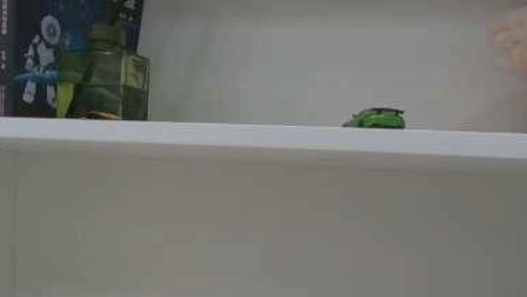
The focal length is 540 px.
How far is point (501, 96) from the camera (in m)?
0.613
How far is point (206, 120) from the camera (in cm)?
69.6
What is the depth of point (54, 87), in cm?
59.3
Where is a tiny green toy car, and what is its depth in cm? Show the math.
Position in the image: (374, 118)
Edge pixels: (352, 117), (403, 119)
Size in pixels = √((403 − 352)² + (119 − 117)²) = 51 px
True size ≈ 4.5 cm
Distance from the camera = focal length × true size ÷ size in pixels = 540 × 4.5 ÷ 51 = 47.6 cm
